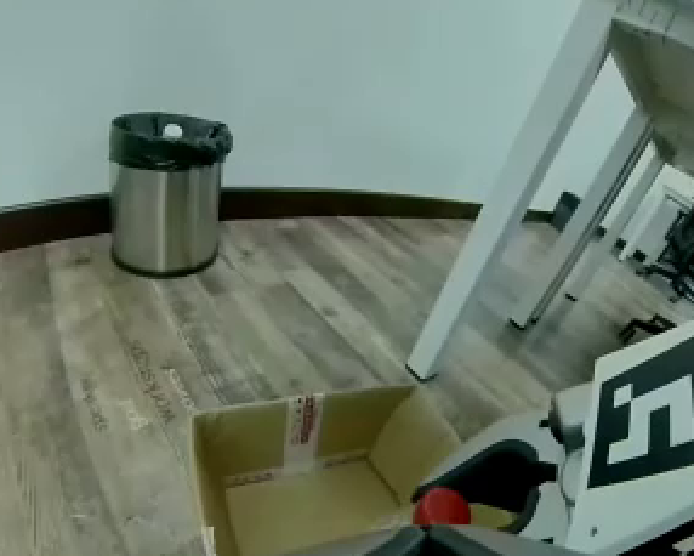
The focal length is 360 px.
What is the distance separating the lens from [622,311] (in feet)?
4.953

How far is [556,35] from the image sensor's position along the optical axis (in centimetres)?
145.8

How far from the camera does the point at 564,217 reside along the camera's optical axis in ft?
8.409

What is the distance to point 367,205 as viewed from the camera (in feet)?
4.625

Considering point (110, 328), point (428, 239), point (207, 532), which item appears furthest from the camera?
point (428, 239)

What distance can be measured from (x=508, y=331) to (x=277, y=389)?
2.307 feet

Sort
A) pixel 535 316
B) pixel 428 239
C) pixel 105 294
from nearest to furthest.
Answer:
pixel 105 294 → pixel 535 316 → pixel 428 239

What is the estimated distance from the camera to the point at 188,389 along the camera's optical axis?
0.547 metres

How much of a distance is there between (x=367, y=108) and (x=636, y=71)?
0.809 m

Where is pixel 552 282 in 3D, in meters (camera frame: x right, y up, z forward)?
(0.574, 0.003, 0.937)

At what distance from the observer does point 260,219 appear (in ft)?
3.757

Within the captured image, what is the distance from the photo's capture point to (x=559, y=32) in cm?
145.7

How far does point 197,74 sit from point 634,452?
3.344 ft

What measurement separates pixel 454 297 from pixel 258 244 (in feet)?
1.958

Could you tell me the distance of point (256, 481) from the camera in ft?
1.386

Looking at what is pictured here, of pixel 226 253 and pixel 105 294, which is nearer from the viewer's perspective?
pixel 105 294

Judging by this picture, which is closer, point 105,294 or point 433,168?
point 105,294

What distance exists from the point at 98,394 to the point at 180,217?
38.0 centimetres

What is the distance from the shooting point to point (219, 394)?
0.554m

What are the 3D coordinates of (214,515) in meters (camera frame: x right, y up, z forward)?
(-0.132, -0.213, 0.292)

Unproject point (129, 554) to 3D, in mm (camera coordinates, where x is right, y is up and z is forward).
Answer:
(-261, -292, 318)

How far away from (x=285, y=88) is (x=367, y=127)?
0.335m
